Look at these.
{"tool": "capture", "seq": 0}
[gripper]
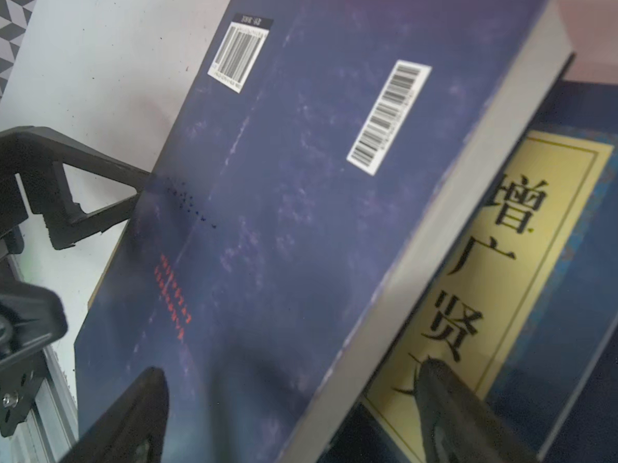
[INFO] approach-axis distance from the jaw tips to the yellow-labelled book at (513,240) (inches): 0.5
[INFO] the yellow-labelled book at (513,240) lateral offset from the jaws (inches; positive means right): +2.5
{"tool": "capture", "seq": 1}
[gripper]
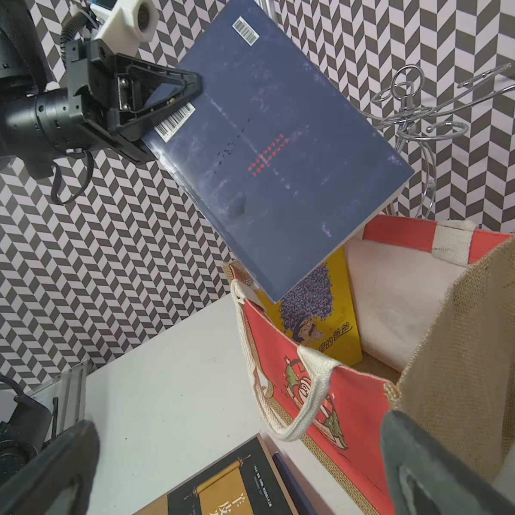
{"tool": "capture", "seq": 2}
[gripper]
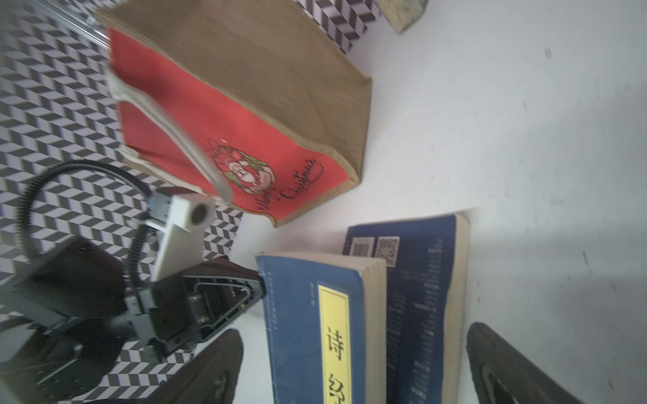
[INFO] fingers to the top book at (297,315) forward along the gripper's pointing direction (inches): 1.7
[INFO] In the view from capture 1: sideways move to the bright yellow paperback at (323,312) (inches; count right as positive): +5.8
